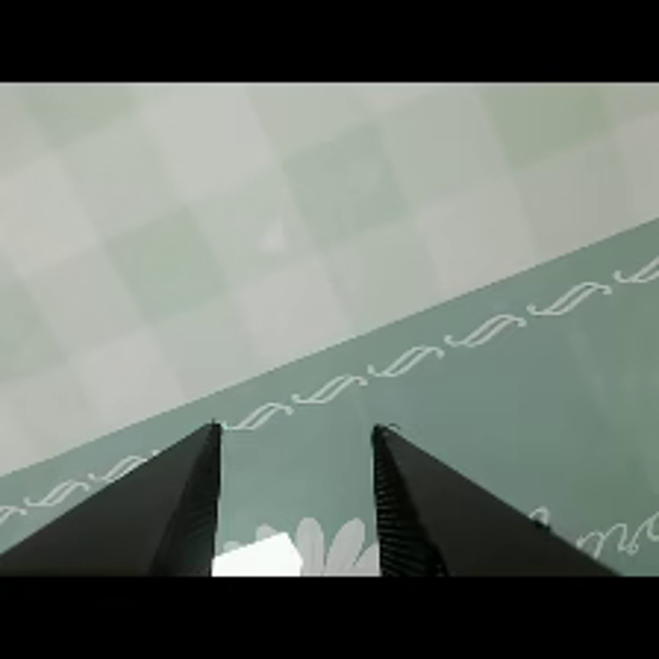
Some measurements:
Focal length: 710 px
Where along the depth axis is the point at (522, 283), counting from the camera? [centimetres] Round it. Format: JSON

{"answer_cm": 29}

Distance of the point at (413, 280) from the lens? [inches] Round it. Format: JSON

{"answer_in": 11}

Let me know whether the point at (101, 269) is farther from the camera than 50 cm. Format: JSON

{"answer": false}

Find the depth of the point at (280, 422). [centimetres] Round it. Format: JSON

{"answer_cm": 32}

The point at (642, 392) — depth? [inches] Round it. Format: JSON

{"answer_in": 12}

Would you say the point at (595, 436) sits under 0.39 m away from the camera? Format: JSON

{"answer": true}

